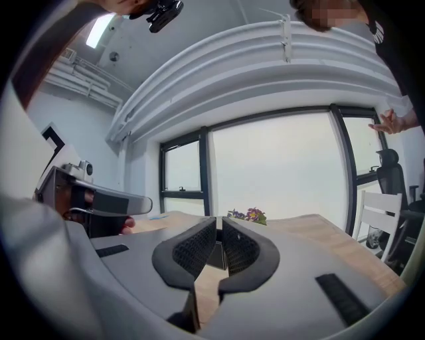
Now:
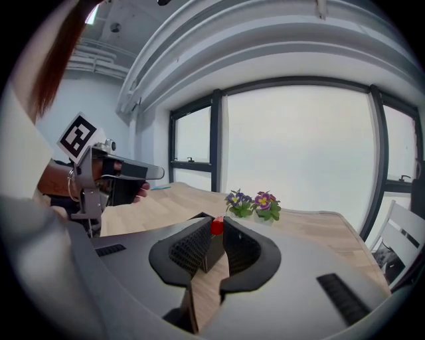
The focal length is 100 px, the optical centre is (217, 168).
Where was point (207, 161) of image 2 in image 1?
[198, 189]
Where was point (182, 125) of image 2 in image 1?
[172, 157]
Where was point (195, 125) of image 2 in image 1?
[185, 157]
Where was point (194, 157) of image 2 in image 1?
[185, 186]
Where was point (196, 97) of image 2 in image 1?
[185, 132]
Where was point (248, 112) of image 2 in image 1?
[230, 145]
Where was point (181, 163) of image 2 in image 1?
[172, 193]
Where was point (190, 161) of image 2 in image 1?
[181, 190]
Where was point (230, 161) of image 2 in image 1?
[219, 187]
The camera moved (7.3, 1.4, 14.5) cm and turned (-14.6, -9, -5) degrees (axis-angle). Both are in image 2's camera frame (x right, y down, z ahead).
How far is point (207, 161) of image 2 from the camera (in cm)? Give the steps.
Same point in image 1: (198, 189)
Lens distortion: small
With the camera's turn undone = (198, 189) rotated by (14.6, 9, 5) degrees = (214, 162)
Parallax in x = 214 - 207 = 7 px, too small to triangulate
Depth ≈ 121.7 cm
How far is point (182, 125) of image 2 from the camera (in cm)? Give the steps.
Same point in image 1: (172, 157)
Lens distortion: small
With the camera's turn undone = (172, 157) rotated by (14.6, 9, 5) degrees = (190, 128)
Parallax in x = 190 - 182 = 8 px, too small to triangulate
Depth ≈ 141.0 cm
